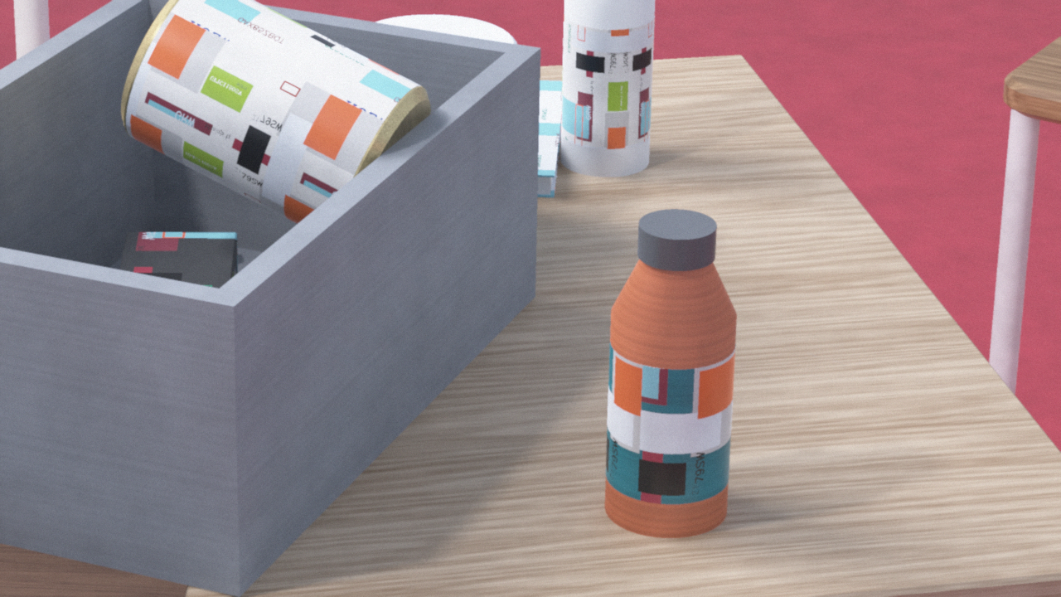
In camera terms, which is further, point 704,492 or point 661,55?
point 661,55

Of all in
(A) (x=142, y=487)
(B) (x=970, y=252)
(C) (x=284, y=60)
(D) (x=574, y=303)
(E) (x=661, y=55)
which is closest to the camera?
(A) (x=142, y=487)

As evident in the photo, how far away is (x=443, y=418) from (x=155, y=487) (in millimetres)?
180

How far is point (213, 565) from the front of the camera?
47.51 inches

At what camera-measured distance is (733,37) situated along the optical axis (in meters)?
4.489

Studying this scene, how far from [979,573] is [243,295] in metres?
0.305

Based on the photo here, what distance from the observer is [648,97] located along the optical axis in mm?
1593

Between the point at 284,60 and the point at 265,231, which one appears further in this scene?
the point at 265,231

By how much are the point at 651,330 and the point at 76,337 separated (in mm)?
217

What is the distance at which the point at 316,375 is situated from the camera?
4.068 ft

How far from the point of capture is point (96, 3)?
179.78 inches

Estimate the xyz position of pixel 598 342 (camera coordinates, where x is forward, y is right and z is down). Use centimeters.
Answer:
(142.0, 3.0, 2.0)

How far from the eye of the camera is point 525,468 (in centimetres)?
130.9

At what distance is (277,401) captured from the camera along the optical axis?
3.967 feet

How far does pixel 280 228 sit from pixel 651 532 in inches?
12.08

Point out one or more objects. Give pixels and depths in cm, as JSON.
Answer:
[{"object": "bottle", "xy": [670, 383], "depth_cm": 123.0}]

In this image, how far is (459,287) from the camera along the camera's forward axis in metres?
1.369

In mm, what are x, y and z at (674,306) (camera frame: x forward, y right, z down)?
(1222, 55, 3)
